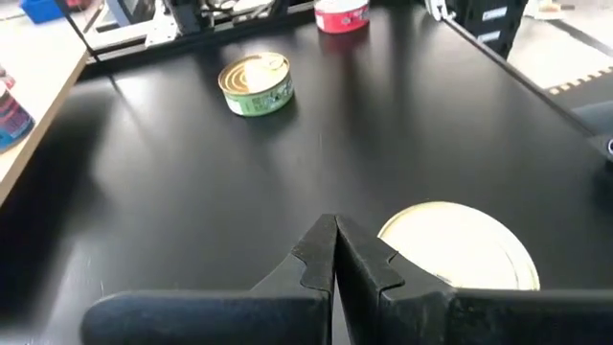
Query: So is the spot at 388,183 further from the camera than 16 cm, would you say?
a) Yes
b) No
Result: a)
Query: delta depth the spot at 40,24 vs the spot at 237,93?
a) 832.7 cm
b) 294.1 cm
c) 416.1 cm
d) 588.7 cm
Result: b)
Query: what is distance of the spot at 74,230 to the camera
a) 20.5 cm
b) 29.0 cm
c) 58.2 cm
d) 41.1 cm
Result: b)
